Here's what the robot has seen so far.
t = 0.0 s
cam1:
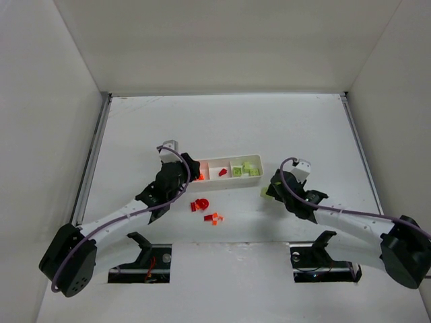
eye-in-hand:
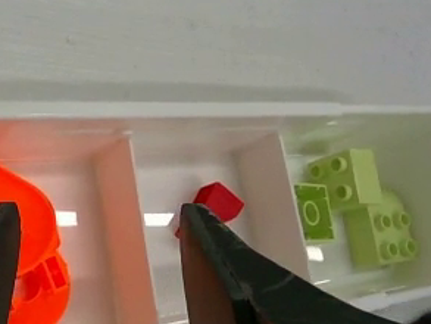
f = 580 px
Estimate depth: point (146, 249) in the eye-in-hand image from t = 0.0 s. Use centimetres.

23.8

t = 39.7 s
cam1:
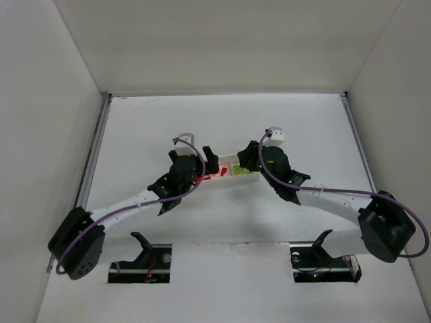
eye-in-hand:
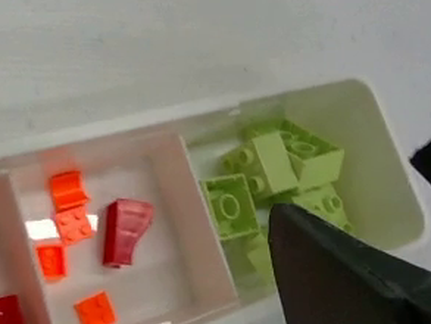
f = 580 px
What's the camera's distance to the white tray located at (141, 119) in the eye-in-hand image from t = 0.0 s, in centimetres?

23.3

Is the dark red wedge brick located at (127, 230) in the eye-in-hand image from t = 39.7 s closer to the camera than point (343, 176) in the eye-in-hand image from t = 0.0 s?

Yes.

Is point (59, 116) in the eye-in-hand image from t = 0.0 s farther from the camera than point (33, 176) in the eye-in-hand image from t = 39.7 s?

No.

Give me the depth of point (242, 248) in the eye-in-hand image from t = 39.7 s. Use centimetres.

30.7

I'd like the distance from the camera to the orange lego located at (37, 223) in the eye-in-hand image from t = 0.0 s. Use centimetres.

22.8

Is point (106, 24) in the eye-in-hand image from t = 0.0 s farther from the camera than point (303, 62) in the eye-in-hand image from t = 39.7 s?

No.

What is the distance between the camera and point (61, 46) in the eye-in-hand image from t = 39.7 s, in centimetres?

30.6

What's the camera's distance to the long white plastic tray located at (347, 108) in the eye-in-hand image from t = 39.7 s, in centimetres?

33.9

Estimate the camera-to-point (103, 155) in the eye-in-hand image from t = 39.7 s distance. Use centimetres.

26.6

